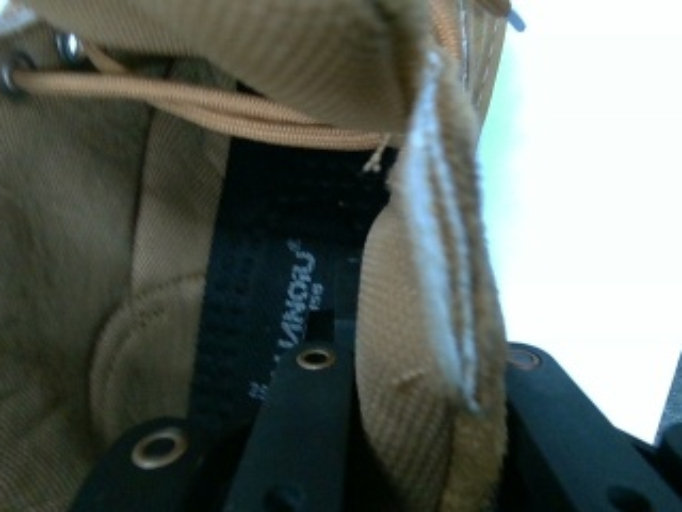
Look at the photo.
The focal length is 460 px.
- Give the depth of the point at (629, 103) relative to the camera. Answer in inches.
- Roughly 7.4 inches from the viewpoint.
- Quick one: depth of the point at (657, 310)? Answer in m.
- Somewhere near 0.197 metres.
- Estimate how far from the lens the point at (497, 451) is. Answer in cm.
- Roughly 6.3 centimetres from the viewpoint.
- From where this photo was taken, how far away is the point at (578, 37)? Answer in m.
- 0.188 metres or so.
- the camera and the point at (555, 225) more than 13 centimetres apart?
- Yes
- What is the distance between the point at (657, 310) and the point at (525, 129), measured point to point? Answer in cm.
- It's about 9.8 centimetres.
